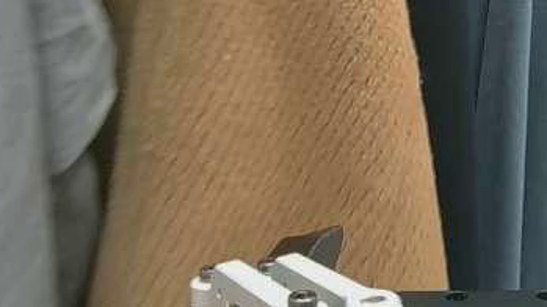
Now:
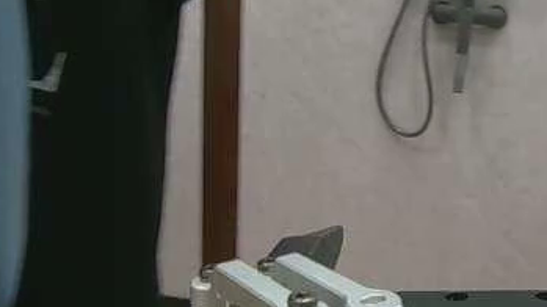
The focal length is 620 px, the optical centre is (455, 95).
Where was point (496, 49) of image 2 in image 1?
out of view
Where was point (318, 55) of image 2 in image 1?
out of view
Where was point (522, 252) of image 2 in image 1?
out of view
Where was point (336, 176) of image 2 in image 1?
out of view
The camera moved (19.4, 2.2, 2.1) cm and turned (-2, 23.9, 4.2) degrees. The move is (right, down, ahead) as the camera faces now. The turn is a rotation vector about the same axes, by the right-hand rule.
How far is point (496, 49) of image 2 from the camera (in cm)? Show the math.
Same point in image 1: out of view, so can't triangulate
Depth ≈ 157.4 cm
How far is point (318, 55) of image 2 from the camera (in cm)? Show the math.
Same point in image 1: out of view, so can't triangulate
Depth ≈ 161.6 cm
